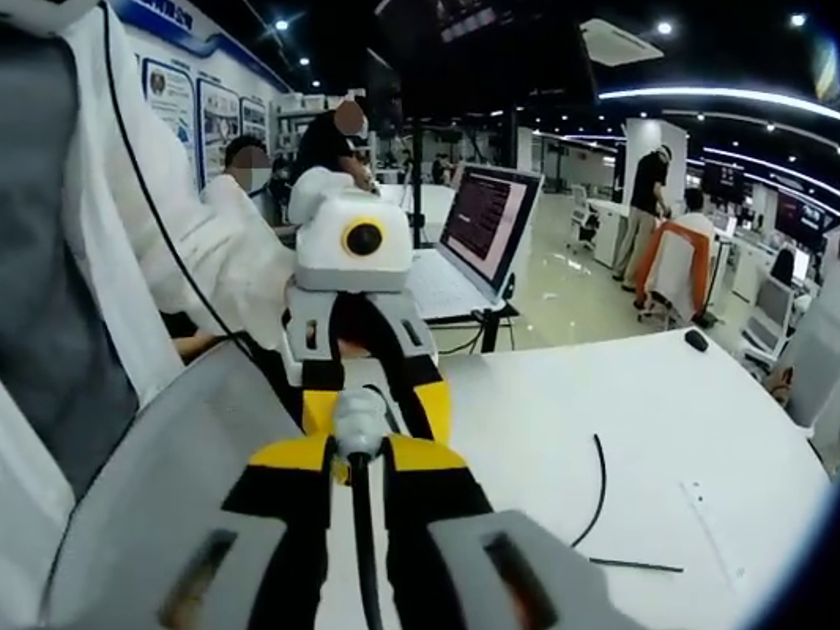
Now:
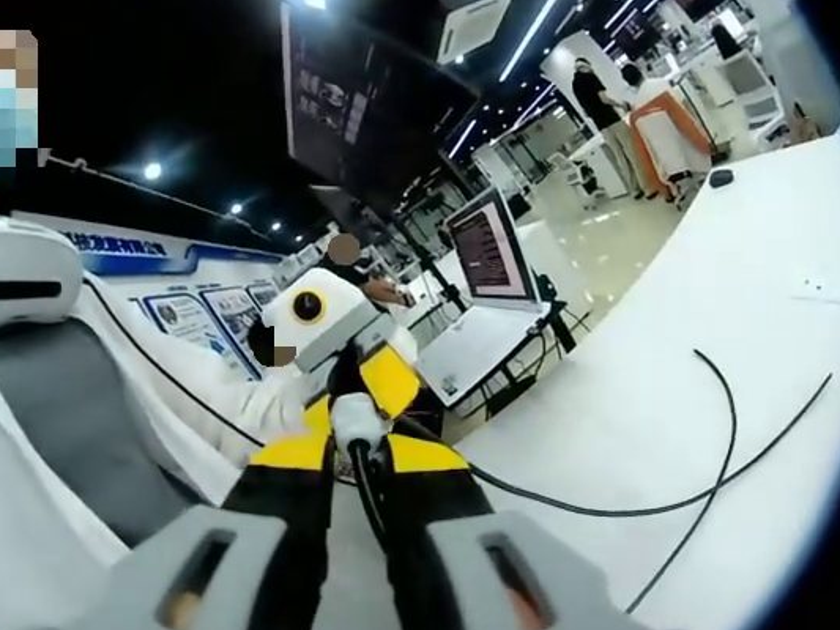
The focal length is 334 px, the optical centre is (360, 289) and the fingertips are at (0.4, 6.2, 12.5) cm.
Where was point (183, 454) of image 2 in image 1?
[97, 246]
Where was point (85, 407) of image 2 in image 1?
[17, 150]
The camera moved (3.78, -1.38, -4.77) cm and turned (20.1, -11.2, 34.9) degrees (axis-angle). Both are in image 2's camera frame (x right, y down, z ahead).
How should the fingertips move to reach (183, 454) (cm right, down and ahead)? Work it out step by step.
Same point in image 1: (97, 246)
Lens distortion: too large to triangulate
Depth by eye ≈ 26.9 cm
Right of the camera ≈ -17.7 cm
Down from the camera ≈ 16.5 cm
From the fingertips = (right, down, depth) - fingertips = (-17.7, 16.5, 26.9) - (0.4, 6.2, 12.5) = (-18.1, 10.3, 14.4) cm
Between the fingers? no
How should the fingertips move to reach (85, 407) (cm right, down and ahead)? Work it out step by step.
Same point in image 1: (17, 150)
Lens distortion: too large to triangulate
Depth by eye ≈ 20.2 cm
Right of the camera ≈ -23.9 cm
Down from the camera ≈ 10.3 cm
From the fingertips = (right, down, depth) - fingertips = (-23.9, 10.3, 20.2) - (0.4, 6.2, 12.5) = (-24.3, 4.1, 7.7) cm
Between the fingers? no
